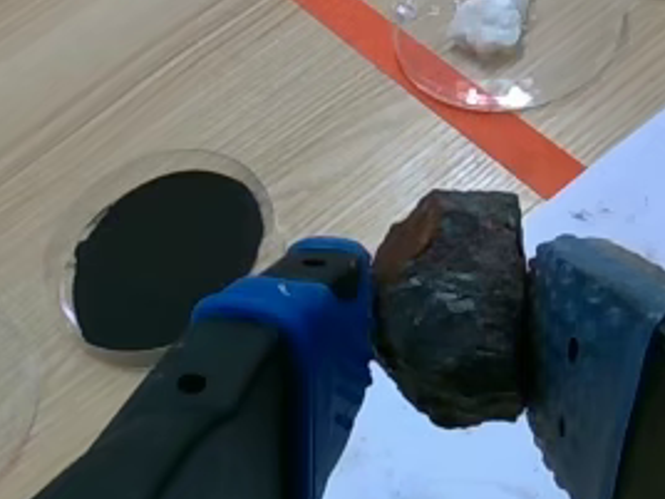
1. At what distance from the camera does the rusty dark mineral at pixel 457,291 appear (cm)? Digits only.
14.0
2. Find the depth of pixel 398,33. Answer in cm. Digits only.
39.9
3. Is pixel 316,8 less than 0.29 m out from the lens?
nope
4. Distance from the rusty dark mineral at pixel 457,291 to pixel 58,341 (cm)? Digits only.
24.3
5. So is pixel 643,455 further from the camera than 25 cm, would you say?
nope
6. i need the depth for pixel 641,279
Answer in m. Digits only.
0.121
